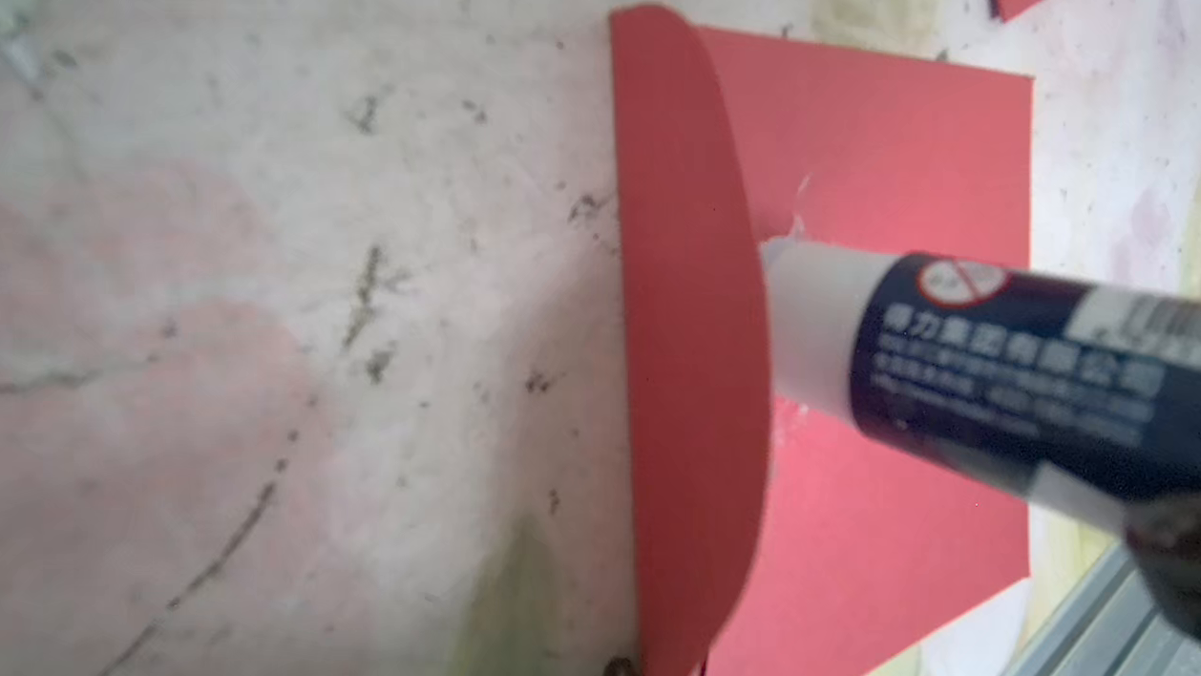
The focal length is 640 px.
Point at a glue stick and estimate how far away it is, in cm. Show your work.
Pixel: (1096, 397)
Endpoints: (1145, 501), (1178, 298)
Apparent size = sqrt((1178 - 1145)^2 + (501 - 298)^2) = 206 px
True size: about 1.9 cm
Distance from the camera = focal length * true size / apparent size = 640 * 1.9 / 206 = 5.9 cm
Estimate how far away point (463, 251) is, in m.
0.08
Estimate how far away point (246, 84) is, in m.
0.06
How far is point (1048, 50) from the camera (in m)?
0.15
